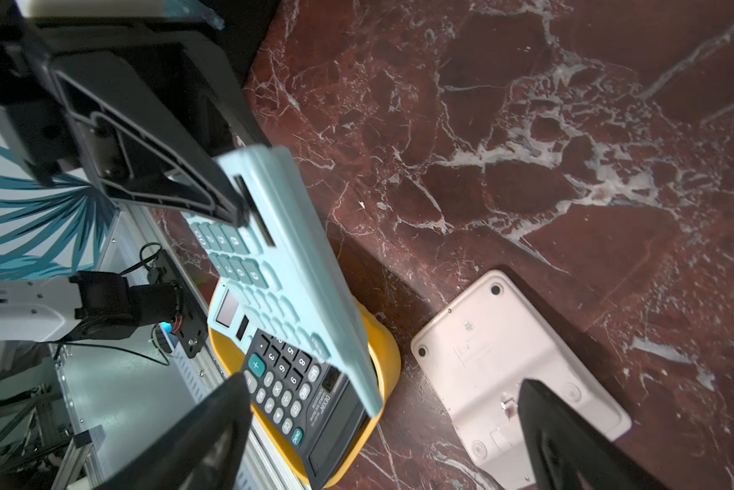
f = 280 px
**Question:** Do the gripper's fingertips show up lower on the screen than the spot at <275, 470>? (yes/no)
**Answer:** No.

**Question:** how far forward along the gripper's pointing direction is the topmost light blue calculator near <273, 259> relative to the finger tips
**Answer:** 5.5 cm.

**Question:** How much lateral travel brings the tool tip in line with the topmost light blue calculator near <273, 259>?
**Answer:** Left 5.4 cm.

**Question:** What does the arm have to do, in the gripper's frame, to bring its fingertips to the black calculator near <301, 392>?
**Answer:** Left 8.3 cm, down 17.1 cm, forward 12.4 cm.

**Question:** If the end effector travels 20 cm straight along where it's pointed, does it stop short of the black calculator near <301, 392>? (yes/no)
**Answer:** No.

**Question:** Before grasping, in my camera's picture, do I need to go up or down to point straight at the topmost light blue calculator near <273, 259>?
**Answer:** Up.

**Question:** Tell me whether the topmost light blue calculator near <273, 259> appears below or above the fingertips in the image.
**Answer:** Above.

